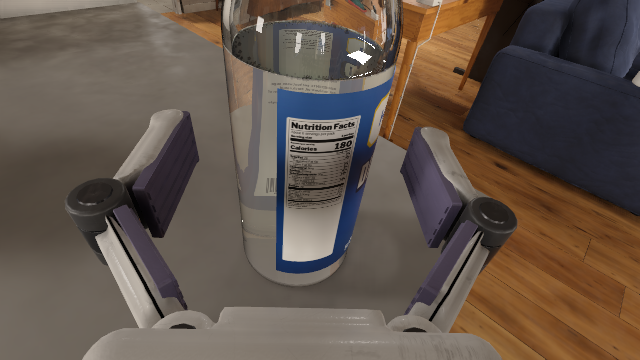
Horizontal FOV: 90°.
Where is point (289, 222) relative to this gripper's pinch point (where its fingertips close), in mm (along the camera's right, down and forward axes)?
(-7, 33, 8)

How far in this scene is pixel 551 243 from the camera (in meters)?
1.448

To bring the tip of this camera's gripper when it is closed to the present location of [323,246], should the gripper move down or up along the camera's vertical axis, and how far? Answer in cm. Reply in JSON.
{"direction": "down", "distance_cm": 4.7}

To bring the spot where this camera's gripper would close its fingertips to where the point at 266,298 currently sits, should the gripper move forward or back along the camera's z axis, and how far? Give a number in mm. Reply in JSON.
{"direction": "forward", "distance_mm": 44}

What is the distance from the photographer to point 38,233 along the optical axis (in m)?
0.196

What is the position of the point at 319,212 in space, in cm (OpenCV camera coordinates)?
(0.0, 1.4, 14.0)

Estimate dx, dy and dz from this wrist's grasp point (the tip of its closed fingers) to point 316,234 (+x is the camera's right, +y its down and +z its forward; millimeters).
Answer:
(5, 40, 15)

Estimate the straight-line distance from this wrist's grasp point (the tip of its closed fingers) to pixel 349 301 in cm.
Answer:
9.9

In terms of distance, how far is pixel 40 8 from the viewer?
460 millimetres

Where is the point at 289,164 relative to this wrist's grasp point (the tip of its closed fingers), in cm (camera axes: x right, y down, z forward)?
(-0.5, 0.8, -1.5)

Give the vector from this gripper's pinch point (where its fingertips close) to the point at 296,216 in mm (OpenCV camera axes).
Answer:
(-3, 30, 5)

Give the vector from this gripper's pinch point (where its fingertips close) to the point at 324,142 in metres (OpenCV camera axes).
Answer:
(0.008, 0.001, -0.021)

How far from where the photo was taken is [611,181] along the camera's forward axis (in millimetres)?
1580

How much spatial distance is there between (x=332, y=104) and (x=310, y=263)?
9.2 centimetres

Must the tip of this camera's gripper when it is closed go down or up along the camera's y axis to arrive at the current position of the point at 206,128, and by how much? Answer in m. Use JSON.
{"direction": "up", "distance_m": 0.033}

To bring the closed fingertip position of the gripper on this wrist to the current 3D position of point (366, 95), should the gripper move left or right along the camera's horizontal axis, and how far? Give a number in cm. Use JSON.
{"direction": "right", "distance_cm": 2.2}

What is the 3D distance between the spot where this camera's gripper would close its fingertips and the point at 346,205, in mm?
34

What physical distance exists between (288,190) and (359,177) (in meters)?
0.032

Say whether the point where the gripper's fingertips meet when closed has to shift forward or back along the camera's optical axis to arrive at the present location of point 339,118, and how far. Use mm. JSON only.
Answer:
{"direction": "back", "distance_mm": 26}

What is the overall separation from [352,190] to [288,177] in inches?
1.26
